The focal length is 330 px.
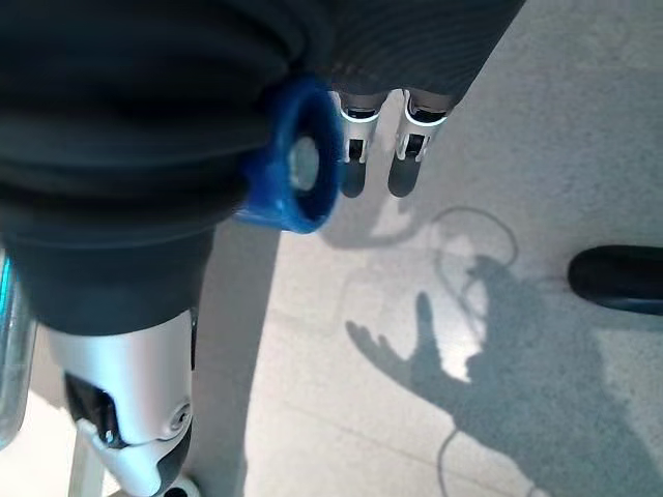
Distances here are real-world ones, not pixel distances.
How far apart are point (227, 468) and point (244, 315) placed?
275mm

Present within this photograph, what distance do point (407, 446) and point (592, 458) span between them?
0.713 ft

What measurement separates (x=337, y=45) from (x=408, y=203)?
436mm

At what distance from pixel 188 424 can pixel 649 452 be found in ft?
1.750

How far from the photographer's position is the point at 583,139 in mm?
400

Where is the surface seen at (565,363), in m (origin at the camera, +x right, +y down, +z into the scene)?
(0.306, 0.122, 0.403)

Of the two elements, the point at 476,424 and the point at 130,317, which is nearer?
the point at 130,317

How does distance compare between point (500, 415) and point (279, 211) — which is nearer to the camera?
point (279, 211)

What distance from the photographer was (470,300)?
44.4 cm

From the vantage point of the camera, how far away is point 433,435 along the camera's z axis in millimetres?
457

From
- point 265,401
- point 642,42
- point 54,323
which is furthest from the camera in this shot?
point 265,401

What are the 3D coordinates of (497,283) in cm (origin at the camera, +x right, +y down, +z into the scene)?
(24.0, 2.5, 43.2)

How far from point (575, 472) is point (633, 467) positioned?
61mm

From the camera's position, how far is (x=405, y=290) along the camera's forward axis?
1.564ft

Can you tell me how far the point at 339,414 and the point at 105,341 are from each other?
1.658 ft

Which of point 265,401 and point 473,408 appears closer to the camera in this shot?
point 473,408

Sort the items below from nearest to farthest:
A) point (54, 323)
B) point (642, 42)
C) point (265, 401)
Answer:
point (54, 323), point (642, 42), point (265, 401)

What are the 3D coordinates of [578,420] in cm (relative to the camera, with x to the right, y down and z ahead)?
(31.8, 19.0, 39.5)

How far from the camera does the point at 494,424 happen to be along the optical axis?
430mm

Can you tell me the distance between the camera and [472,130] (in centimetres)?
44.6

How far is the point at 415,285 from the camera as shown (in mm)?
471

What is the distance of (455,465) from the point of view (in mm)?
446

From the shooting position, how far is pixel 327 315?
0.520m
